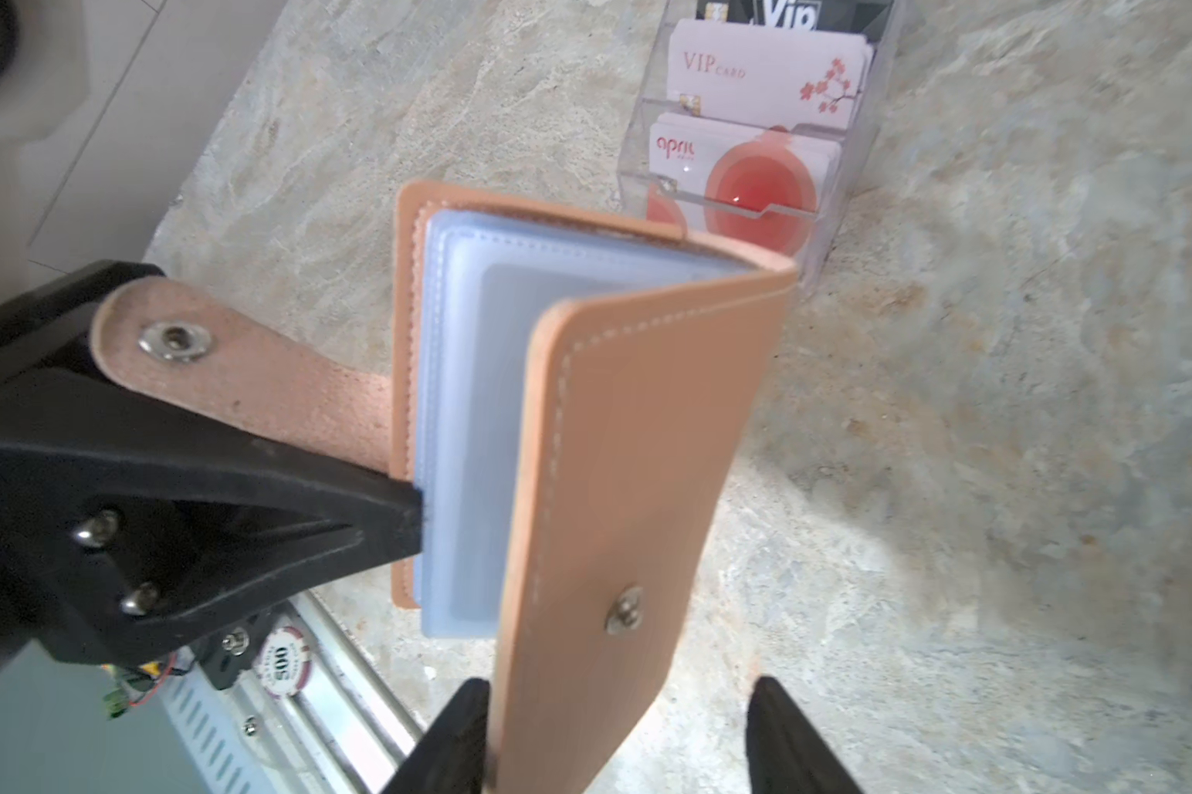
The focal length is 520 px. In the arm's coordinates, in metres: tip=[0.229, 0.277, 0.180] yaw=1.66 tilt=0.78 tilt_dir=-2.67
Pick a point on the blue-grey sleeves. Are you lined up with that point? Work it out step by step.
Blue-grey sleeves: at (472, 408)
Going straight down, the gripper lands at: (677, 654)
Gap right in the image ≈ -0.027 m
Gap up in the image ≈ 0.051 m
Image right, in the arm's axes = (cos(yaw), sin(yaw)) = (cos(1.66), sin(1.66)) = (-0.089, 0.996)
Image up, in the arm's axes = (-sin(yaw), cos(yaw)) = (-0.996, -0.089)
Move = gap right × image right + gap up × image up = -0.027 × (-0.089, 0.996) + 0.051 × (-0.996, -0.089) = (-0.048, -0.031) m
Goal = tip + move = (0.229, 0.277) + (-0.048, -0.031) = (0.181, 0.246) m
Distance to move = √((-0.048)² + (-0.031)²) = 0.057 m
Lined up (within 0.02 m)? 0.057 ≥ 0.02, so no
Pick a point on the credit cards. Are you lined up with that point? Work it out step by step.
Credit cards: at (762, 80)
Going straight down, the gripper lands at: (677, 654)
Gap right in the image ≈ 0.028 m
Gap up in the image ≈ 0.217 m
Image right, in the arm's axes = (cos(yaw), sin(yaw)) = (cos(1.66), sin(1.66)) = (-0.089, 0.996)
Image up, in the arm's axes = (-sin(yaw), cos(yaw)) = (-0.996, -0.089)
Move = gap right × image right + gap up × image up = 0.028 × (-0.089, 0.996) + 0.217 × (-0.996, -0.089) = (-0.219, 0.009) m
Goal = tip + move = (0.229, 0.277) + (-0.219, 0.009) = (0.010, 0.286) m
Distance to move = √((-0.219)² + 0.009²) = 0.219 m
Lined up (within 0.02 m)? 0.219 ≥ 0.02, so no
